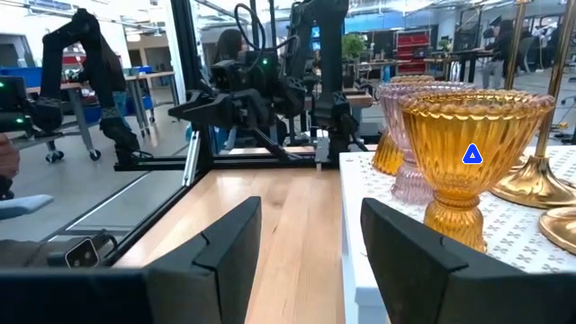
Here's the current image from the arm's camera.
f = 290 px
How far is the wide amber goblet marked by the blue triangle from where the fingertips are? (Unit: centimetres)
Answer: 8.8 centimetres
